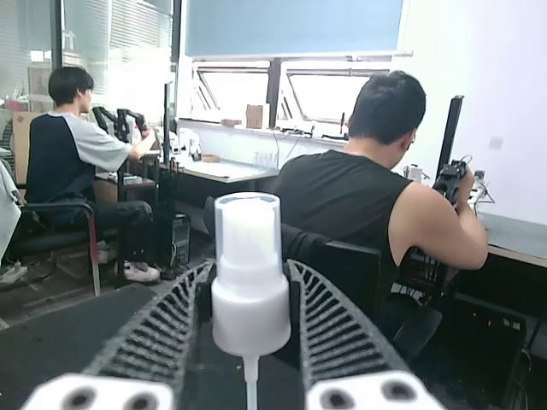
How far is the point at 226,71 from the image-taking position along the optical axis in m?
3.054

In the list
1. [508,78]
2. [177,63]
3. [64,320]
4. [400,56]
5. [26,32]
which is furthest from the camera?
[177,63]

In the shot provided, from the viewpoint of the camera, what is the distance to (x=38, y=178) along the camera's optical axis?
5.851 feet

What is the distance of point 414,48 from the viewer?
81.43 inches

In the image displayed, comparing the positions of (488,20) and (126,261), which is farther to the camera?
(126,261)

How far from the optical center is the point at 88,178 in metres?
1.925

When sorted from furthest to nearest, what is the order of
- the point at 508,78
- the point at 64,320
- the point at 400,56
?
the point at 400,56 > the point at 508,78 > the point at 64,320

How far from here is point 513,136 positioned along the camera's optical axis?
1.803m

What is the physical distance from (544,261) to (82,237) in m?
1.820

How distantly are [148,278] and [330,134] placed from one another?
1.458 meters

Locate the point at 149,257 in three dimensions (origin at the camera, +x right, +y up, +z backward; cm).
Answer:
(-70.8, -34.2, -232.6)

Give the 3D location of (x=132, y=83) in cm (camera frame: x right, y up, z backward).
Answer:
(-113.7, 98.2, -325.1)

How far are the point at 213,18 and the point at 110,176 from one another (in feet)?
5.315

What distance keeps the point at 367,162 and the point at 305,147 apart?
5.932 ft

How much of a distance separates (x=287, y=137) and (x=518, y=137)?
1395mm

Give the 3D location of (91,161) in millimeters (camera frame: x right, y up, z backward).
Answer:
(-864, 194, -1907)

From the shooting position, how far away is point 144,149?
2.120 m

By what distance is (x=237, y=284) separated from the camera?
115mm

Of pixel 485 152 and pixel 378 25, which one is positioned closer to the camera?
pixel 485 152

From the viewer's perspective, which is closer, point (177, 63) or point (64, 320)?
point (64, 320)

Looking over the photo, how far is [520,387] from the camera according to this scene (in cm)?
146.4

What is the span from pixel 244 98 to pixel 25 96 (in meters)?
1.624

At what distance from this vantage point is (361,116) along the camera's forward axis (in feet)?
2.993
